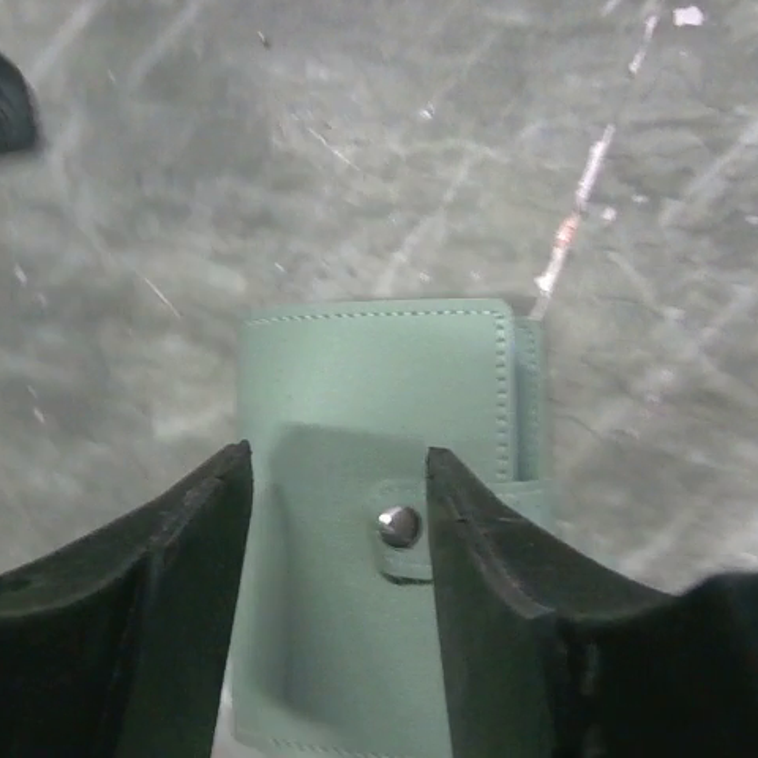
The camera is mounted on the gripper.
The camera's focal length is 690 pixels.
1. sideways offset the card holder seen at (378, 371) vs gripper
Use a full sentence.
The sideways correction needed to align the end effector with the card holder seen at (378, 371) is 0.4 in to the right.
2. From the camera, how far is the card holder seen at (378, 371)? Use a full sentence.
The estimated depth of the card holder seen at (378, 371) from the camera is 6.2 in.
